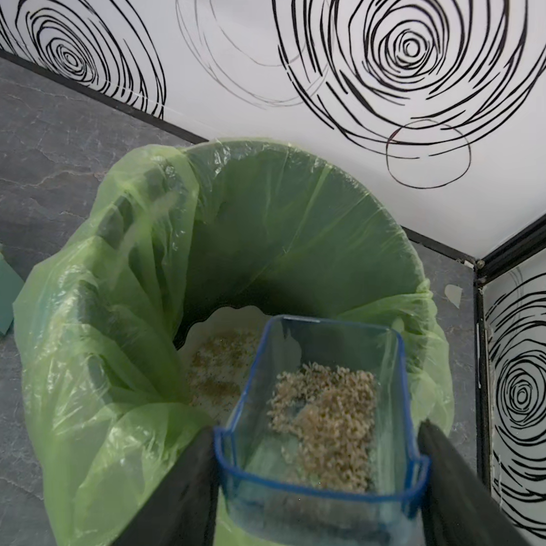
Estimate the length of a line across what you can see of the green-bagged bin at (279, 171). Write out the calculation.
Actual size ≈ 22.4 cm
Edge pixels: (22, 384), (412, 246)
Size in pixels = √((412 - 22)² + (384 - 246)²) = 414 px
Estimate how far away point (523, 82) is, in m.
0.388
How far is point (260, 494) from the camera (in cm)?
7.5
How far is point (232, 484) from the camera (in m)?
0.078
